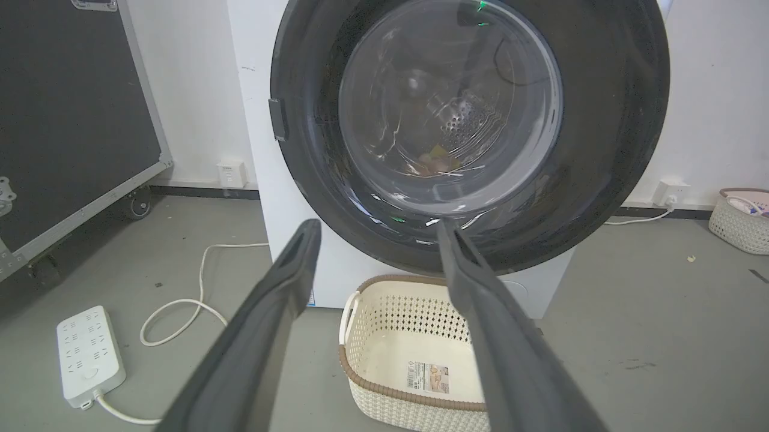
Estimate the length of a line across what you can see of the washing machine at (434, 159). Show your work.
True span ≈ 59.2 cm
Edges: (254, 159), (649, 159)
Apparent span = 649 - 254 = 395 px
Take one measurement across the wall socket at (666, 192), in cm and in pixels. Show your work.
True span ≈ 11.0 cm
Edges: (656, 189), (684, 198)
Apparent span = √((684 - 656)² + (198 - 189)²) = 29 px
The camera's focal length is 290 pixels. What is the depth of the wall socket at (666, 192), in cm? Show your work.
Depth = focal length · true span / apparent span = 290 · 11.0 / 29 = 110.0 cm
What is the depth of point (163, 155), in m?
1.107
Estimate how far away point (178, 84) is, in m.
0.997
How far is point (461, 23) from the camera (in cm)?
40.9
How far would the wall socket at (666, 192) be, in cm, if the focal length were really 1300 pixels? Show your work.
Depth = focal length · true span / apparent span = 1300 · 11.0 / 29 = 493.1 cm
